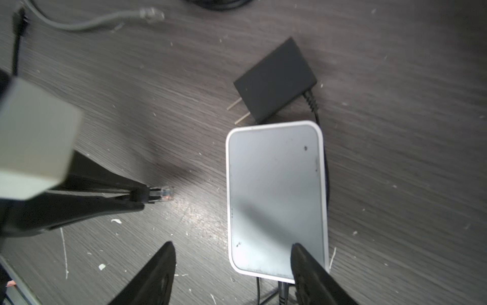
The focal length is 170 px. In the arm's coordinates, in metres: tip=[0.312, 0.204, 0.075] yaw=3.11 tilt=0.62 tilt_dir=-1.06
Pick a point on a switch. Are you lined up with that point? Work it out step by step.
Switch: at (277, 189)
Spot straight below the gripper: (248, 227)
Error right in the picture: about 0.021 m
Error up in the picture: about 0.027 m
Picture right, in the arm's axes = (cos(yaw), sin(yaw)) = (cos(3.11), sin(3.11)) = (-1.000, 0.032)
Picture up, in the arm's axes = (-sin(yaw), cos(yaw)) = (-0.032, -1.000)
Move = error right * picture right + error up * picture up = 0.021 * (-1.000, 0.032) + 0.027 * (-0.032, -1.000) = (-0.022, -0.026) m
Goal = tip + move = (0.312, 0.204) + (-0.022, -0.026) = (0.290, 0.178) m
Distance to move = sqrt((-0.022)^2 + (-0.026)^2) = 0.034 m
Lined up (within 0.02 m)? 0.034 >= 0.02, so no
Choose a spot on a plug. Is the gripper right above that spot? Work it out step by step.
Plug: at (164, 193)
Spot straight below the gripper: (248, 227)
Error right in the picture: about -0.071 m
Error up in the picture: about 0.022 m
Picture right, in the arm's axes = (cos(yaw), sin(yaw)) = (cos(3.11), sin(3.11)) = (-1.000, 0.032)
Picture up, in the arm's axes = (-sin(yaw), cos(yaw)) = (-0.032, -1.000)
Move = error right * picture right + error up * picture up = -0.071 * (-1.000, 0.032) + 0.022 * (-0.032, -1.000) = (0.070, -0.024) m
Goal = tip + move = (0.312, 0.204) + (0.070, -0.024) = (0.382, 0.180) m
Distance to move = sqrt(0.070^2 + (-0.024)^2) = 0.074 m
Lined up (within 0.02 m)? 0.074 >= 0.02, so no
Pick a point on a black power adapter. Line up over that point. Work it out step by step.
Black power adapter: at (274, 81)
Spot straight below the gripper: (248, 227)
Error right in the picture: about 0.022 m
Error up in the picture: about 0.100 m
Picture right, in the arm's axes = (cos(yaw), sin(yaw)) = (cos(3.11), sin(3.11)) = (-1.000, 0.032)
Picture up, in the arm's axes = (-sin(yaw), cos(yaw)) = (-0.032, -1.000)
Move = error right * picture right + error up * picture up = 0.022 * (-1.000, 0.032) + 0.100 * (-0.032, -1.000) = (-0.025, -0.099) m
Goal = tip + move = (0.312, 0.204) + (-0.025, -0.099) = (0.287, 0.105) m
Distance to move = sqrt((-0.025)^2 + (-0.099)^2) = 0.102 m
Lined up before the move (within 0.02 m)? 0.102 >= 0.02, so no
